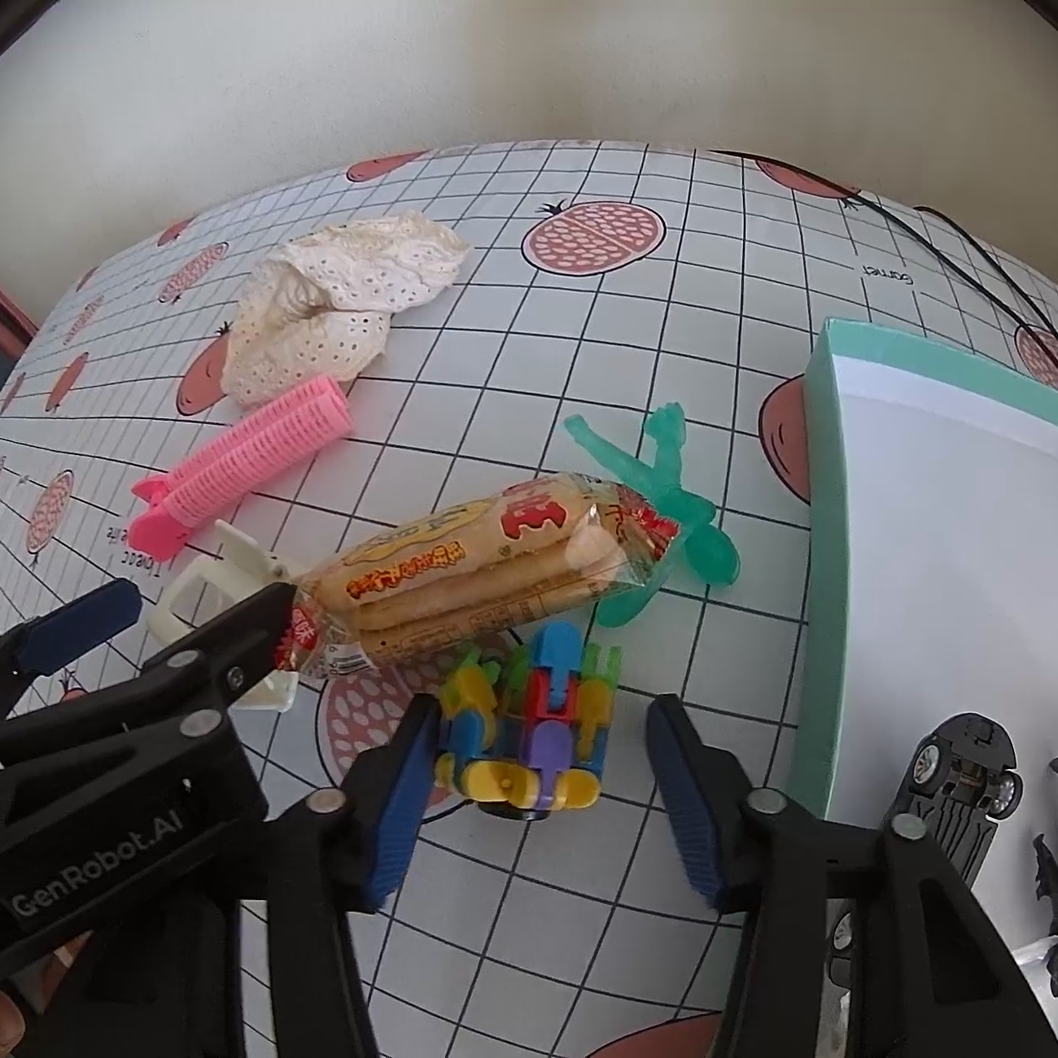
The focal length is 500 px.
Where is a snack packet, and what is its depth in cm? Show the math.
Pixel: (552, 545)
Endpoints: (454, 506), (492, 630)
Span in pixels = √((492 - 454)² + (630 - 506)²) = 130 px
Actual span ≈ 2.7 cm
Distance from the camera = focal length × actual span / span in pixels = 500 × 2.7 / 130 = 10.4 cm
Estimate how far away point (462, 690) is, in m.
0.102
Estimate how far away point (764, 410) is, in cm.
14.6
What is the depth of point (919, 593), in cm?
11.5
